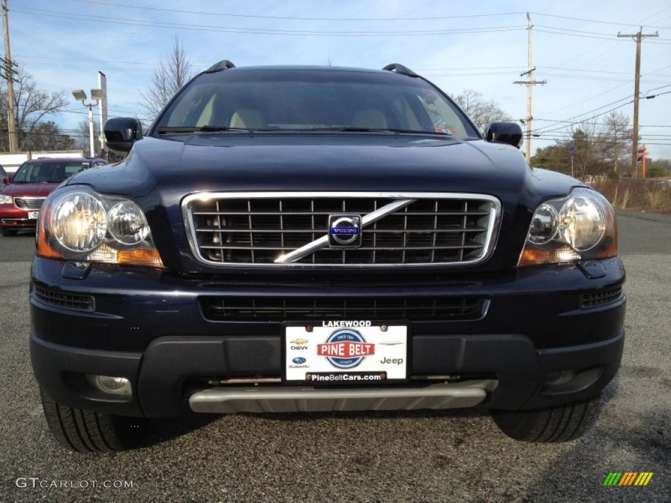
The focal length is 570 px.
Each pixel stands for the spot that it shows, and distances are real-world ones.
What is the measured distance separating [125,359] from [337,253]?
74 cm

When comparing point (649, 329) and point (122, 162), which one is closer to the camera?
point (122, 162)

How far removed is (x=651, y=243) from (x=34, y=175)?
11.8 meters

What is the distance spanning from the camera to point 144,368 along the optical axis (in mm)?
1748

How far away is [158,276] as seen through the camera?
71.1 inches

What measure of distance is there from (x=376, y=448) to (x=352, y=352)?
0.75 meters

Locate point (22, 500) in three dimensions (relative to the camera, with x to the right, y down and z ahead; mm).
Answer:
(-1061, 843, 1933)

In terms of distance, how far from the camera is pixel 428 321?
1.77 metres

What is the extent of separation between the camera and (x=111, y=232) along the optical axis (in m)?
1.87

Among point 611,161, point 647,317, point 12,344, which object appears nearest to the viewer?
point 12,344

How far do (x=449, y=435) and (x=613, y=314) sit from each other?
92 centimetres

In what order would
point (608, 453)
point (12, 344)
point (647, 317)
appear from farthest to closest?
point (647, 317) > point (12, 344) > point (608, 453)

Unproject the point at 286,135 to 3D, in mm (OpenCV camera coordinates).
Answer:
(-216, -512, 2521)

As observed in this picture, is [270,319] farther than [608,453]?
No

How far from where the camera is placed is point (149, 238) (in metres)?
1.86

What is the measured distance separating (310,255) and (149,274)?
1.69 feet

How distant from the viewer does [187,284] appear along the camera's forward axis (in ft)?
5.81

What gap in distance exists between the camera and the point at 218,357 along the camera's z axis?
173 cm

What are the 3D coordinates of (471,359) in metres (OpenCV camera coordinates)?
(0.43, 0.34, 1.78)

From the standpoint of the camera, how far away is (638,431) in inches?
99.0

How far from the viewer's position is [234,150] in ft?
7.08

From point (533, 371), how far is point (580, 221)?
57 centimetres

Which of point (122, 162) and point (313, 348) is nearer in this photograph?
point (313, 348)
